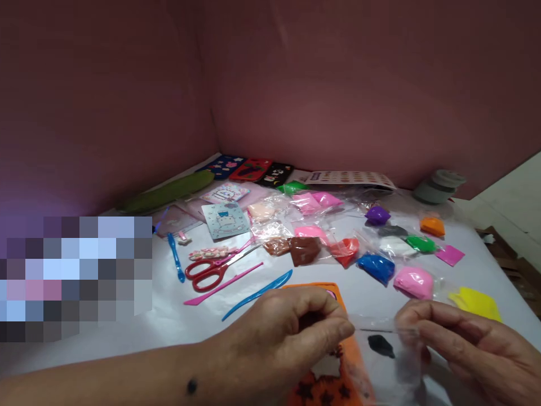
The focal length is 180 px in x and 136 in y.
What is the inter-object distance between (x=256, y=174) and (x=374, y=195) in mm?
308

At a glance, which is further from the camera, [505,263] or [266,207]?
[505,263]

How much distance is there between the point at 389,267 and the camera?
0.252 meters

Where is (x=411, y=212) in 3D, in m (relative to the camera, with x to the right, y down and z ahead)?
(0.338, 0.029, 0.381)

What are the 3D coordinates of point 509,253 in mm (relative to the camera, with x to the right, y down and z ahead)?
(1641, 466, 983)

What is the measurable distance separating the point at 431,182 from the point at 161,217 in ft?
1.968

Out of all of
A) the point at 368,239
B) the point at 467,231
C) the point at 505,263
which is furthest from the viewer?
the point at 505,263

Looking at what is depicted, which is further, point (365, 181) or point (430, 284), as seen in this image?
point (365, 181)

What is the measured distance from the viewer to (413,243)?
29.4 centimetres

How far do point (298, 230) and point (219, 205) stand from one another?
0.160 meters

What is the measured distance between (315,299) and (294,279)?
4.57 inches

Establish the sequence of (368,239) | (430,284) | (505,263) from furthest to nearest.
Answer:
(505,263)
(368,239)
(430,284)

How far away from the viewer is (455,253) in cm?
28.4

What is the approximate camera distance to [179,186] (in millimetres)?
391

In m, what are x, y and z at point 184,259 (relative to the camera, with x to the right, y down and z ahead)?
(-0.118, 0.107, 0.276)

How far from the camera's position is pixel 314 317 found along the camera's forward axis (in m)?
0.158

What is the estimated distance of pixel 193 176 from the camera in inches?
16.32

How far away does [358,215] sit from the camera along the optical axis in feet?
1.209

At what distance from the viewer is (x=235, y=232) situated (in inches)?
12.41

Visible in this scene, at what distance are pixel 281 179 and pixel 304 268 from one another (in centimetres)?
30.0

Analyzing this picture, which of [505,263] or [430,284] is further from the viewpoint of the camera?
[505,263]

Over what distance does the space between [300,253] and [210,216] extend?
0.581 ft

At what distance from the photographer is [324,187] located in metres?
0.420
